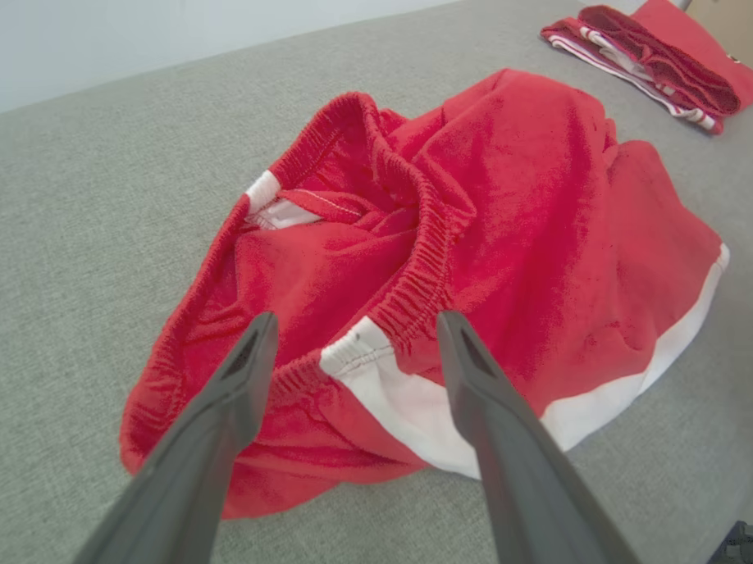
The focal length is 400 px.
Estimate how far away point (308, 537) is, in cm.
14.8
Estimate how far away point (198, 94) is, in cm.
29.2
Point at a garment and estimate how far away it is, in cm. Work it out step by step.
Location: (525, 213)
Endpoints: (380, 109), (445, 470)
Size in pixels = √((445 − 380)² + (470 − 109)²) = 367 px
Actual size ≈ 16.5 cm
Depth = focal length × actual size / size in pixels = 400 × 16.5 / 367 = 18.0 cm
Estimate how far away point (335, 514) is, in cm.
15.3
